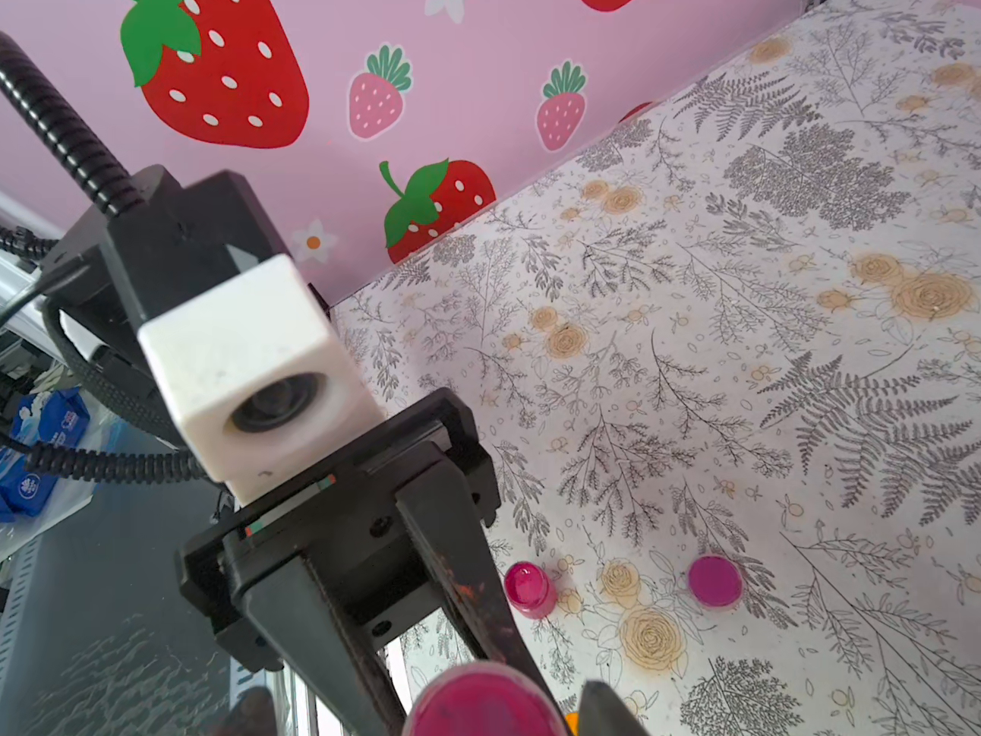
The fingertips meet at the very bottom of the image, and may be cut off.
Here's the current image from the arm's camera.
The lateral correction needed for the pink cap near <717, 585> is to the right.
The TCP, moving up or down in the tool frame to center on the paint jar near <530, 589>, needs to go 172mm down.
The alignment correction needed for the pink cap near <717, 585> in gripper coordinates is 190mm right and 146mm down.
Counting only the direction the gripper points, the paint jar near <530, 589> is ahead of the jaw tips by 217mm.
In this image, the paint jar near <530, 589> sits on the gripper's right.
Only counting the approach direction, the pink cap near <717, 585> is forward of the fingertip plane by 194mm.
